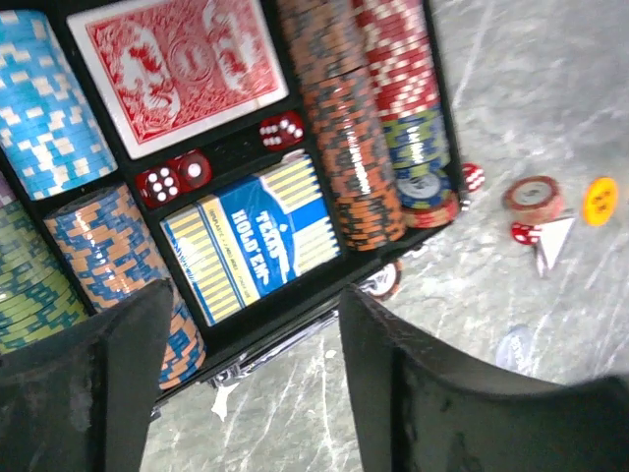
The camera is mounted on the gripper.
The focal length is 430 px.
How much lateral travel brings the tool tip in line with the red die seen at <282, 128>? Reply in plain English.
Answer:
I need to move sideways to line up with the red die seen at <282, 128>, and the move is 1.1 centimeters right.
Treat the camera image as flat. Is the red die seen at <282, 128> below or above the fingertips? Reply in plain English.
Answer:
The red die seen at <282, 128> appears above the fingertips in the camera image.
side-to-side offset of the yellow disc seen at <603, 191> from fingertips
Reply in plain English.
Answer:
With respect to the gripper tips, the lateral displacement of the yellow disc seen at <603, 191> is 33.6 centimeters right.
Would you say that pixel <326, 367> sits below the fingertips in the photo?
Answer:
Yes.
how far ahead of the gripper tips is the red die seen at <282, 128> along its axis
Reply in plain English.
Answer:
The fingertips would draw even with the red die seen at <282, 128> after a forward move of 11.2 centimeters.
